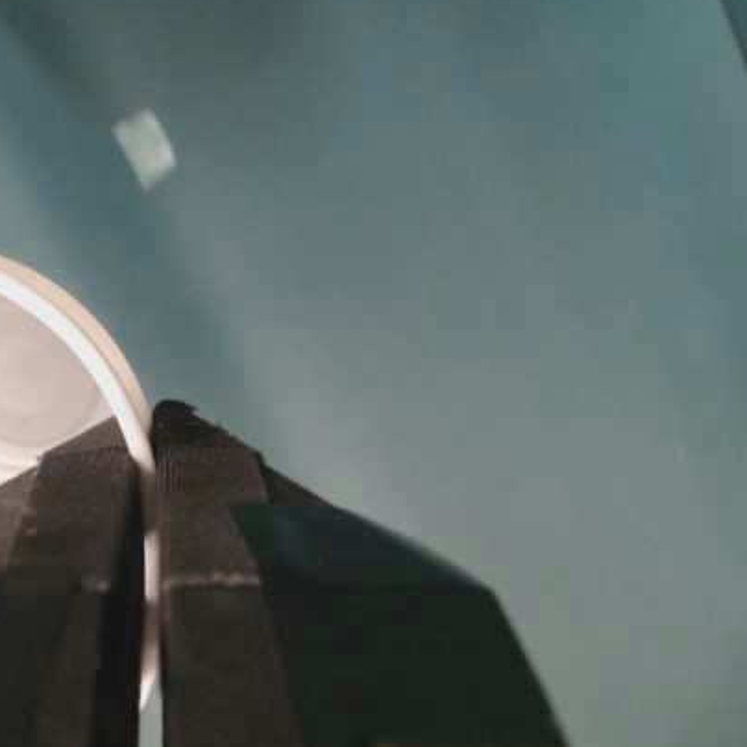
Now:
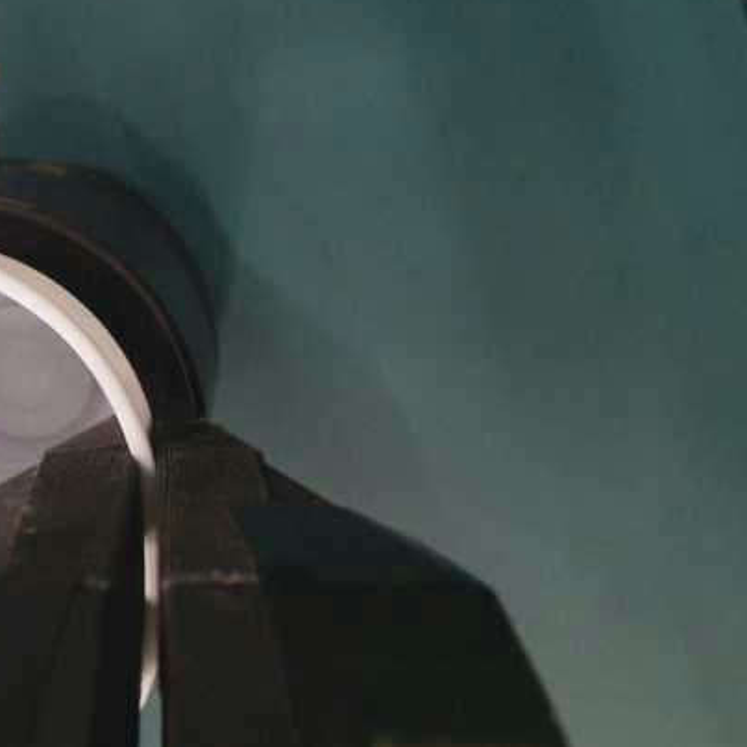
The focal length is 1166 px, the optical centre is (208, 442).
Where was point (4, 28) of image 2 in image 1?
out of view
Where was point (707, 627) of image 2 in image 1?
[555, 58]
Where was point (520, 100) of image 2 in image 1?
out of view
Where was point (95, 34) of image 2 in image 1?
out of view
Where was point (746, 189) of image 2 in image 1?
out of view
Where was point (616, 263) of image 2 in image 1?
out of view
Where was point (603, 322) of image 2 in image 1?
out of view
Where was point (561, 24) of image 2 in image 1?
out of view
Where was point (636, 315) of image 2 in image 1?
out of view
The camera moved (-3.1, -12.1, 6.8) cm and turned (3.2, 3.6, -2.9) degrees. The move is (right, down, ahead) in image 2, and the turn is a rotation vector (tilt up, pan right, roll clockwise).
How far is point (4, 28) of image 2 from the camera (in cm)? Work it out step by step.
Same point in image 1: out of view, so can't triangulate
Depth ~ 21.3 cm
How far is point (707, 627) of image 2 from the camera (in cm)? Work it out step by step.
Same point in image 1: (555, 58)
Lens distortion: small
With the camera's turn undone = (555, 58) rotated by (-3.2, -3.6, 2.9) degrees = (488, 150)
Parallax in y = 150 - 627 = -477 px
Pixels from centre = 150 - 442 = -292 px
Depth = (focal length * move down - pixels from centre * move ahead) / parallax = (1166 * (-12.1) - (-292) * 6.8) / (-477) = (-14108.6 - (-1985.6)) / (-477) = -12123 / (-477) = 25.4 cm
